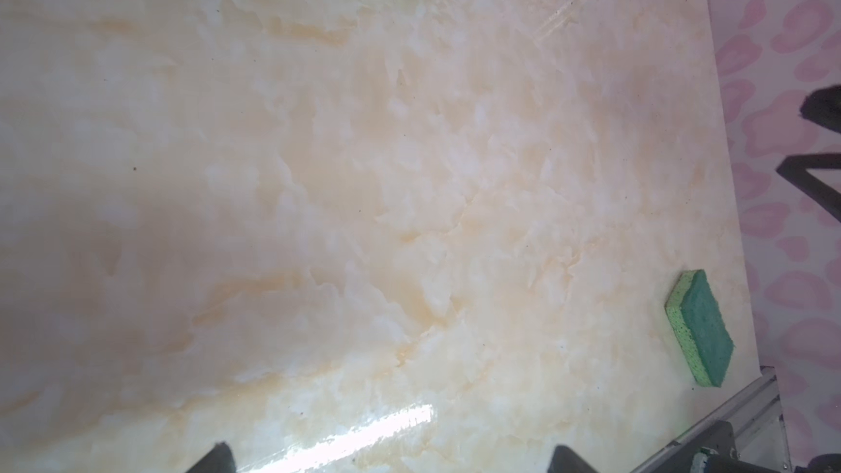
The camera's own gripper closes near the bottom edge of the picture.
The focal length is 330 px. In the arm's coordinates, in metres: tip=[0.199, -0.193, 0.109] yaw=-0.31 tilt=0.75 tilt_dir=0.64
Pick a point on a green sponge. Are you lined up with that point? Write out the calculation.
Green sponge: at (693, 309)
Going straight down, the gripper lands at: (305, 393)
Offset right in the picture ≈ 0.440 m
Offset up in the picture ≈ 0.050 m
Picture right, in the arm's axes = (cos(yaw), sin(yaw)) = (cos(-0.31), sin(-0.31)) = (0.952, -0.305)
Picture up, in the arm's axes = (-sin(yaw), cos(yaw)) = (0.305, 0.952)
Move = offset right × picture right + offset up × picture up = 0.440 × (0.952, -0.305) + 0.050 × (0.305, 0.952) = (0.434, -0.087) m
Target = tip + move = (0.199, -0.193) + (0.434, -0.087) = (0.633, -0.280) m
Length of the move = √(0.434² + (-0.087)²) = 0.443 m
Lined up (within 0.02 m)? 0.443 ≥ 0.02, so no
